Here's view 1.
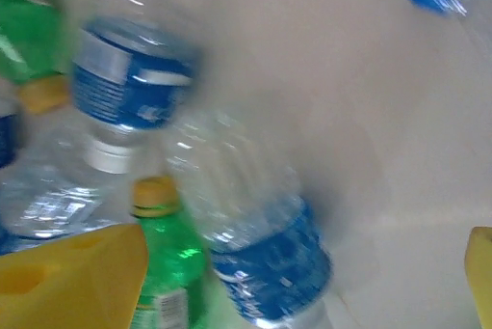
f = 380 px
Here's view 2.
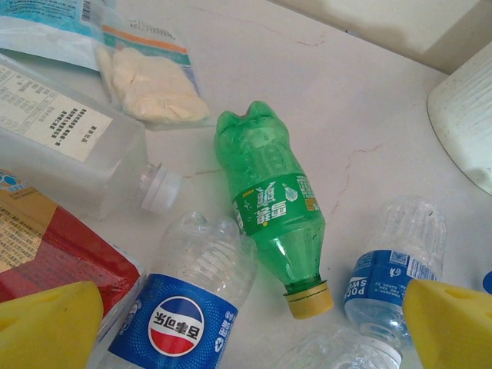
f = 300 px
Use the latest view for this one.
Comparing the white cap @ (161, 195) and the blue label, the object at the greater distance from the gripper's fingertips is the white cap.
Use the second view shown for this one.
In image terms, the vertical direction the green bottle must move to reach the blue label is down.
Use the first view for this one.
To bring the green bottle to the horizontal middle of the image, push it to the right.
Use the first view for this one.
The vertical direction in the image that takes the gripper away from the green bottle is down.
